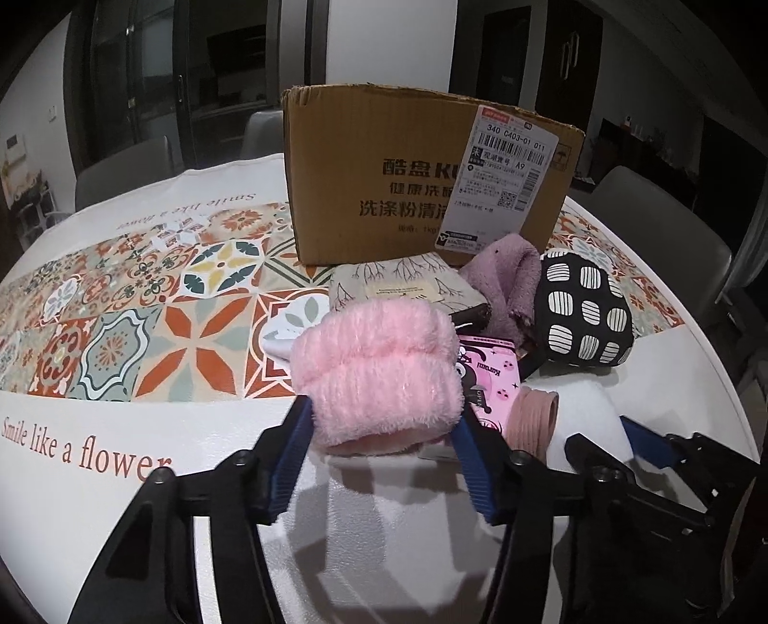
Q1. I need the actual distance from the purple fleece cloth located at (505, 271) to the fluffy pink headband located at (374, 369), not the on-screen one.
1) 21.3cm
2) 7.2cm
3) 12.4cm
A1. 3

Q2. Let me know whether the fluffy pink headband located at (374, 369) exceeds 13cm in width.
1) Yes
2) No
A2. 2

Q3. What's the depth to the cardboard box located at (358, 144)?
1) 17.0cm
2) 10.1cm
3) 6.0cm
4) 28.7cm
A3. 1

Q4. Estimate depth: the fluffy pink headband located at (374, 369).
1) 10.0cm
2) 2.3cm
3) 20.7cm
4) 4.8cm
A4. 1

